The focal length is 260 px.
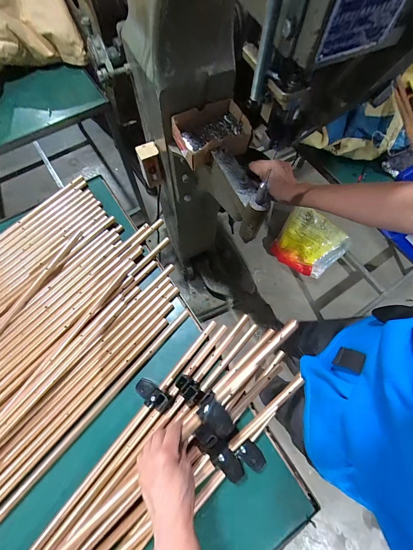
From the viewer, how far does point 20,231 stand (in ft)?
2.16

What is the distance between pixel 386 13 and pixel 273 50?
0.283 feet

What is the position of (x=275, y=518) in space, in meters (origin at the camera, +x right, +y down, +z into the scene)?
(0.126, 0.448, 0.485)

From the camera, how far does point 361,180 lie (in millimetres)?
788

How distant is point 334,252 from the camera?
130.7 centimetres

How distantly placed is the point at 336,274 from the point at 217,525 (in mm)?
1233

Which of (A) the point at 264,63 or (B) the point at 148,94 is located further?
(B) the point at 148,94

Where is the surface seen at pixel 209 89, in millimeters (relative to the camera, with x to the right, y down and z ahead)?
(6, -361, 513)

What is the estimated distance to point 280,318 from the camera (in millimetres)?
1348

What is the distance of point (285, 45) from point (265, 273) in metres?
1.22

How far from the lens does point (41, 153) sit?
1.42 m

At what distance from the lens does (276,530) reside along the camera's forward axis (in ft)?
1.57

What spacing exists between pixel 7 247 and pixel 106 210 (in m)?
0.25

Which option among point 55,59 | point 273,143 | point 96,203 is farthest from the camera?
point 55,59

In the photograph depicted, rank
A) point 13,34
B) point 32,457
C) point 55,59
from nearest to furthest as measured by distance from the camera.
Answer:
point 32,457 → point 13,34 → point 55,59

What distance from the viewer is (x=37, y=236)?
0.66 metres

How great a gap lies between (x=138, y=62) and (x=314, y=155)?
20.86 inches

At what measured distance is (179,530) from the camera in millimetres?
307

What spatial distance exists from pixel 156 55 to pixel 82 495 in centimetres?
77.8

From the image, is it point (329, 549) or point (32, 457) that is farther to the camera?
point (329, 549)

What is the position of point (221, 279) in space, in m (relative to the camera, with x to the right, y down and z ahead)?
(0.075, 0.022, 1.309)

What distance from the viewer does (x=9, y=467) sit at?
0.50 meters

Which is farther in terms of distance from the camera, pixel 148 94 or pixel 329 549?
pixel 329 549
